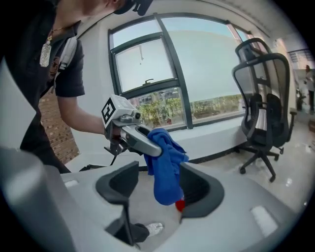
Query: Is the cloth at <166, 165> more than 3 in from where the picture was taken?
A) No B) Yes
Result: B
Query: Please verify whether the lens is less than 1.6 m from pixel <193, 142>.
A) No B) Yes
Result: B
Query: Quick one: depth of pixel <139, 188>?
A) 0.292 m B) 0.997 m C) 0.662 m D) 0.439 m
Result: C
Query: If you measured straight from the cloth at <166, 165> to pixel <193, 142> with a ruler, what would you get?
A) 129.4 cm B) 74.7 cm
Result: B
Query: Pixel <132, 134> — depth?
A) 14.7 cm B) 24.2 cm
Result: A
